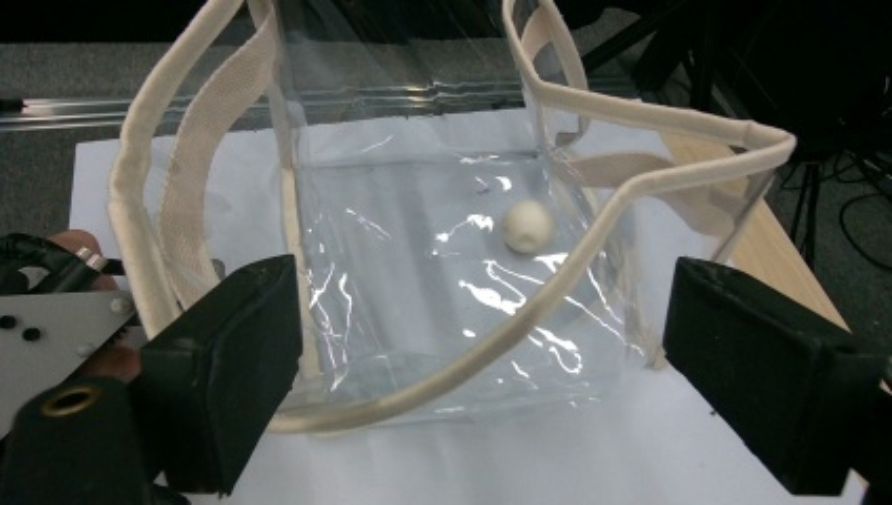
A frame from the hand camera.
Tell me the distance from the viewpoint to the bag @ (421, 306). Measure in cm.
~32.7 cm.
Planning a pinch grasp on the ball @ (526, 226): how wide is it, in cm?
~4.4 cm.
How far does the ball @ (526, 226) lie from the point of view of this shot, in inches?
~14.6 in.
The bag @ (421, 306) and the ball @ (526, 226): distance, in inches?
~4.4 in.
